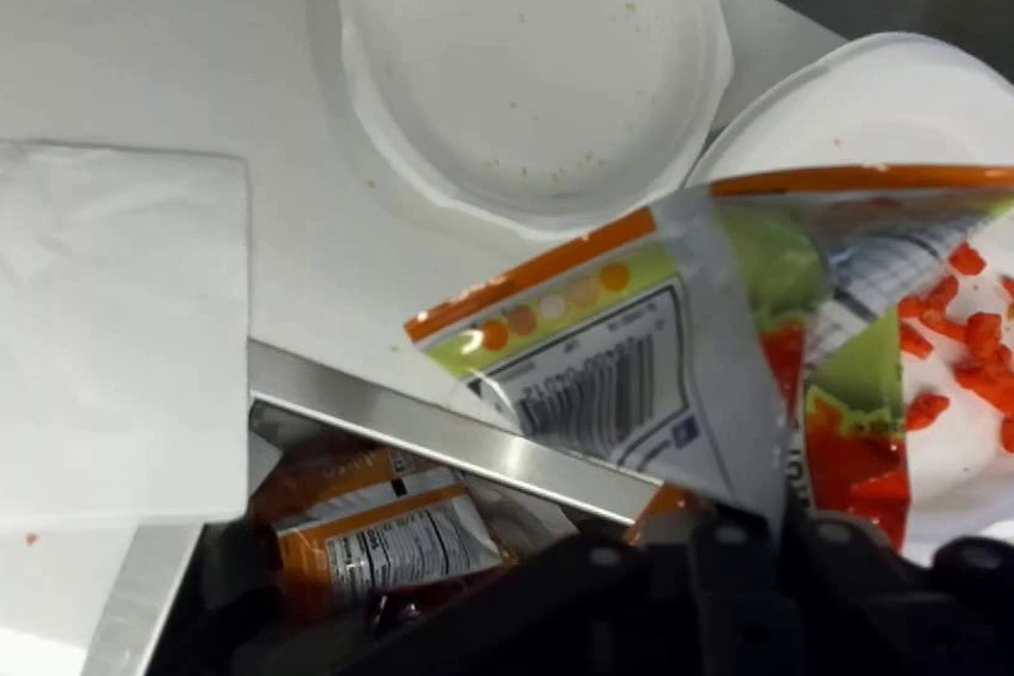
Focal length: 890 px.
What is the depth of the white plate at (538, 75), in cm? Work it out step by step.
Real span ≈ 13.5 cm
Edge pixels: (353, 101), (717, 101)
Span in pixels = 717 − 353 = 364 px
Distance from the camera = focal length × real span ÷ span in pixels = 890 × 13.5 ÷ 364 = 33.0 cm
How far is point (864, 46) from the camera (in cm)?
33.1
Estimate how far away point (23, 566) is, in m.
0.277
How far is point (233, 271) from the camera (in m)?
0.294
